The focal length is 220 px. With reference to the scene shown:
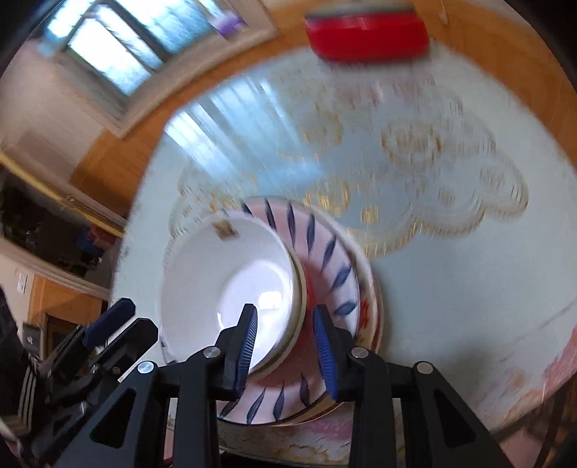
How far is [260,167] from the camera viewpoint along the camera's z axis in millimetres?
337

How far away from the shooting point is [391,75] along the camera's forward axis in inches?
12.43

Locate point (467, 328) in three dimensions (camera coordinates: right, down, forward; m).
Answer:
(0.174, 0.074, 0.147)

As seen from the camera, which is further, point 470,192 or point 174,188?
point 174,188

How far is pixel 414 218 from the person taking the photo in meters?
0.210

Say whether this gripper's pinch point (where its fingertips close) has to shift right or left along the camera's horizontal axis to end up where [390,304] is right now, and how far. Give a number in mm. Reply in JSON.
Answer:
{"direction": "right", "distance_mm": 101}

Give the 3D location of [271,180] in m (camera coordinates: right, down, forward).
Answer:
(-0.019, -0.105, 0.316)

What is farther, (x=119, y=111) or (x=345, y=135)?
(x=119, y=111)

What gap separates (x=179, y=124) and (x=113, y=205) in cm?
215.7

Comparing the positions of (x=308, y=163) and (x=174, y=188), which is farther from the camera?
(x=174, y=188)

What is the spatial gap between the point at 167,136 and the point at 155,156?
0.093m

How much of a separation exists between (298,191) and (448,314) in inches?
9.16

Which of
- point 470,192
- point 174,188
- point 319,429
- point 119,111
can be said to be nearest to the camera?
point 319,429

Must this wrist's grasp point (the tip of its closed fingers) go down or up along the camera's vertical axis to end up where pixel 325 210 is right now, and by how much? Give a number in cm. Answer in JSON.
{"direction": "up", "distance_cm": 8.5}

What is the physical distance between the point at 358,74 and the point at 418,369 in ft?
1.761

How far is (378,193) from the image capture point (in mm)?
239

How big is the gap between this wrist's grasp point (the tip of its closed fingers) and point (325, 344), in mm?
43

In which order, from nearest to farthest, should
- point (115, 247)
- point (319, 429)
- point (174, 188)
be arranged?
point (319, 429) → point (174, 188) → point (115, 247)

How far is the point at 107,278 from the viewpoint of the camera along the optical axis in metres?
2.174

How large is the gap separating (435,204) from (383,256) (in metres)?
0.091

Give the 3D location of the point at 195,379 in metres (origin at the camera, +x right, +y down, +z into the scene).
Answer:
(-0.031, 0.045, 0.064)

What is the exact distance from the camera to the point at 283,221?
0.176 metres

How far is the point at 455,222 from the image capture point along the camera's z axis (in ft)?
0.612

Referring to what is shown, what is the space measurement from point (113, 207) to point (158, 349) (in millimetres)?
2647

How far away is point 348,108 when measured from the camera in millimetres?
317

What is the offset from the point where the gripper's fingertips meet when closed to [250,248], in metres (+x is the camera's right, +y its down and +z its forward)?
(-0.027, -0.038, 0.046)

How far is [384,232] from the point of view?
22.0cm
